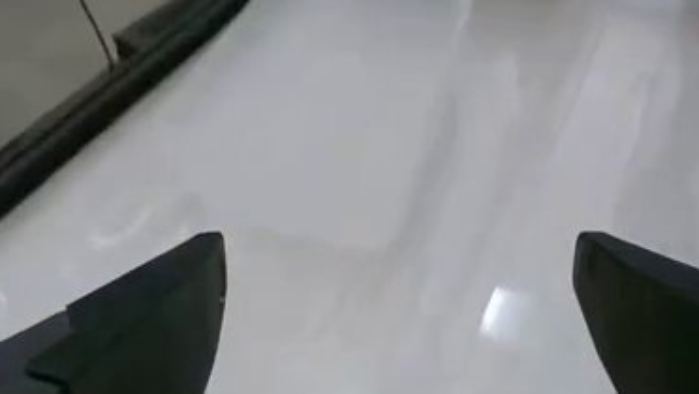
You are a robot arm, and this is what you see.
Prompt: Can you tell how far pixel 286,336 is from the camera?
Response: Roughly 28.2 cm

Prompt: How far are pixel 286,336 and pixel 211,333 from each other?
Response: Roughly 18.9 cm

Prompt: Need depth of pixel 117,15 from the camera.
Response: Roughly 215.3 cm

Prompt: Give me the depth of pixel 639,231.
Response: Roughly 31.1 cm

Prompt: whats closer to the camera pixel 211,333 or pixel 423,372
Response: Pixel 211,333

